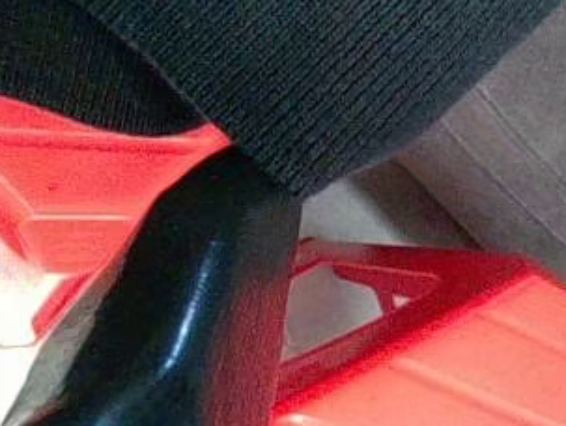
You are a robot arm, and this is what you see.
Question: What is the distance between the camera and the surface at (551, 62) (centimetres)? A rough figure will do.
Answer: Maybe 51 centimetres.

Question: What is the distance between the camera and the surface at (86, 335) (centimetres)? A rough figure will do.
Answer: Maybe 7 centimetres.

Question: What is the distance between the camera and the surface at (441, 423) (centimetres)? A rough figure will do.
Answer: Maybe 43 centimetres.

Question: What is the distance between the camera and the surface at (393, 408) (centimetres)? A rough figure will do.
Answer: Maybe 42 centimetres.

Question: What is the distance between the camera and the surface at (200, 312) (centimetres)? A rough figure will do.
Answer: Maybe 7 centimetres.

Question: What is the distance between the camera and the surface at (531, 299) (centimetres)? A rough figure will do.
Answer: Maybe 47 centimetres.

